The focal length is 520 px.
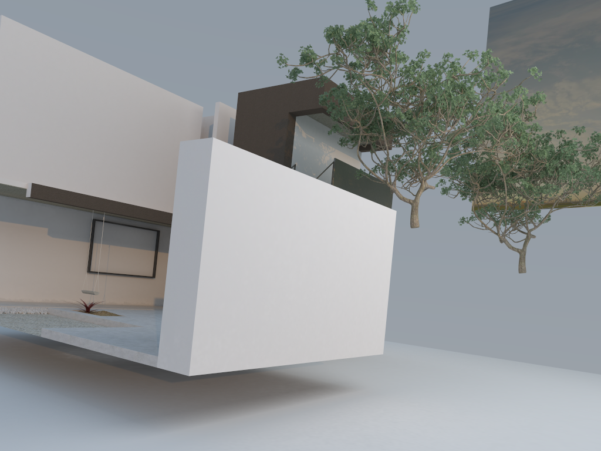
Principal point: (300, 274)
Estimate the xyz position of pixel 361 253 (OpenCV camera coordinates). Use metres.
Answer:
(0.90, -0.31, 7.67)

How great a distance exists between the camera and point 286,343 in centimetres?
632

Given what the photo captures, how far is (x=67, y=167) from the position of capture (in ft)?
38.8

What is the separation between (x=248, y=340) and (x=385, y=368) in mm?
6263

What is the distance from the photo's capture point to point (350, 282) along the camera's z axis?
748 cm

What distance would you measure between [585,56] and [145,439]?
21.2 metres

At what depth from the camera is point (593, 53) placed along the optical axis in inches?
755

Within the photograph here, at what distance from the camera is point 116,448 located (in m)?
4.69

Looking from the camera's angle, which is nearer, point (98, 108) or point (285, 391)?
point (285, 391)

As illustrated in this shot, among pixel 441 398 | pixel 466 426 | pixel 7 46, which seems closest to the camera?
pixel 466 426

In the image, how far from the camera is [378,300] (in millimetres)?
8210

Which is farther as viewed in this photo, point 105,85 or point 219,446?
point 105,85

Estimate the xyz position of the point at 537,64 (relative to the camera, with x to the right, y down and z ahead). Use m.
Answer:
(9.50, -8.41, 20.74)

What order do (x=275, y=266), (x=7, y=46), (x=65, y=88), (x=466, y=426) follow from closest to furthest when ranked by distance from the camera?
(x=275, y=266)
(x=466, y=426)
(x=7, y=46)
(x=65, y=88)

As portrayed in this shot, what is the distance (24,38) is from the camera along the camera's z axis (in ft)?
35.7

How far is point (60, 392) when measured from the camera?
650 cm

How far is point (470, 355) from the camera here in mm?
15846

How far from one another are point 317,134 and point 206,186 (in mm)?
9007

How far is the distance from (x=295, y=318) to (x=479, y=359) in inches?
399

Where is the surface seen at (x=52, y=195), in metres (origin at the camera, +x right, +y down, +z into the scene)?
(-4.59, -1.46, 9.60)

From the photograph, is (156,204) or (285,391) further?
(156,204)

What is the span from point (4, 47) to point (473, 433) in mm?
11309

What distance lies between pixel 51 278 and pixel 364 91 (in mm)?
8028
